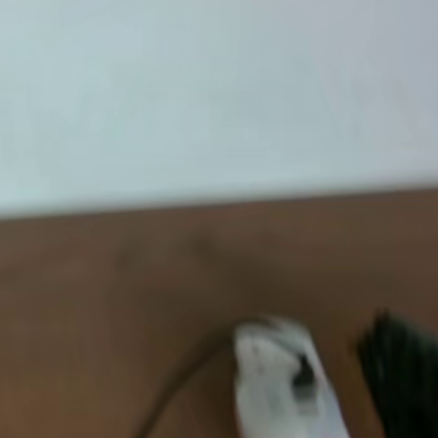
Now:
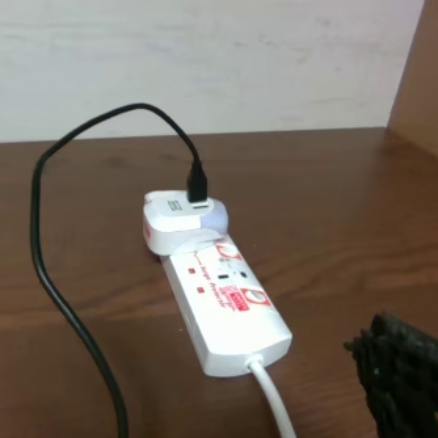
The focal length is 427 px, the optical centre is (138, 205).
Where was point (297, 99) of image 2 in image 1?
[430, 147]
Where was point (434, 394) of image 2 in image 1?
on the gripper
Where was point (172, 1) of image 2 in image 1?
[277, 54]
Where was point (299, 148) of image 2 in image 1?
[427, 217]
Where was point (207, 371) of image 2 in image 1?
out of view
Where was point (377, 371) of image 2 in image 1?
on the gripper
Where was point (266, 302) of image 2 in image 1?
out of view
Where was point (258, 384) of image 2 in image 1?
out of view
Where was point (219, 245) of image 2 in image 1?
[323, 435]
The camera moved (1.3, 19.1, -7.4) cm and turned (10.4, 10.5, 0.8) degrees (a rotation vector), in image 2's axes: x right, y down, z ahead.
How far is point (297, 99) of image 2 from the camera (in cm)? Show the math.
In image 1: (430, 147)
Lens distortion: small
Without the rotation = (430, 147) rotated by (-10.4, -10.5, -0.8) degrees = (325, 224)
Parallax in y = 224 - 99 = 125 px
Pixels from centre = 224 - 205 = 19 px
Depth = (focal length * move down - pixels from centre * move ahead) / parallax = (427 * 19.1 - 19 * (-7.4)) / 125 = (8155.7 - (-140.6)) / 125 = 8296.3 / 125 = 66.4 cm
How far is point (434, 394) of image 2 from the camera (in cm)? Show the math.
In image 1: it moves with the camera, so can't triangulate
Depth by eye ≈ 7.1 cm
